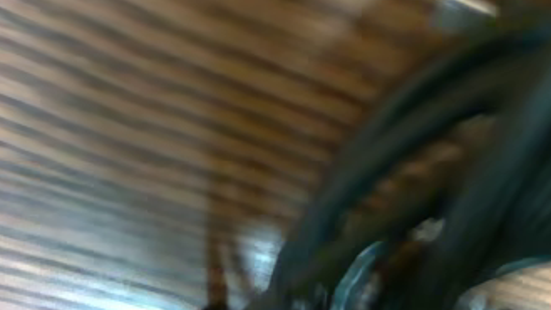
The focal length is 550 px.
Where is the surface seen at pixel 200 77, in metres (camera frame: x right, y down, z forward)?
(-0.011, -0.011, 0.081)

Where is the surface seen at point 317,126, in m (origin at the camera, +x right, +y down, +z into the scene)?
(0.007, -0.004, 0.083)

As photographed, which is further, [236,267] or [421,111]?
[236,267]

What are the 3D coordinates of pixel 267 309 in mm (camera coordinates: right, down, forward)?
(-1, 26, 93)

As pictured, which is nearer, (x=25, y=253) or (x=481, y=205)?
(x=481, y=205)

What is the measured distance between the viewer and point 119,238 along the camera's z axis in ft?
0.310

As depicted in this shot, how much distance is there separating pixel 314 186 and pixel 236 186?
12mm

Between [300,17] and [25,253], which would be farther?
[25,253]

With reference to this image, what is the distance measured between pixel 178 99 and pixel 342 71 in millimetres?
24

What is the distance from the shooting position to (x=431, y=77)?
0.246 ft

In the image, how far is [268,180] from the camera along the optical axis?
87 mm

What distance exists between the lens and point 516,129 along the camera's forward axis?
0.226 feet

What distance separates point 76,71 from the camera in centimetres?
8.2

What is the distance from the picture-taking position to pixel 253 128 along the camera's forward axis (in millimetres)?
84

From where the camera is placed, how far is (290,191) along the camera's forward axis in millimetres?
88

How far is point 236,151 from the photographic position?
0.086 m

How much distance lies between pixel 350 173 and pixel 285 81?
17mm

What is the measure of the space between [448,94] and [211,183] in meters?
0.039

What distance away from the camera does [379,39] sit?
76 mm

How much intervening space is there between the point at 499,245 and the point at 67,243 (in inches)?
2.71

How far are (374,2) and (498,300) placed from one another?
0.193 ft
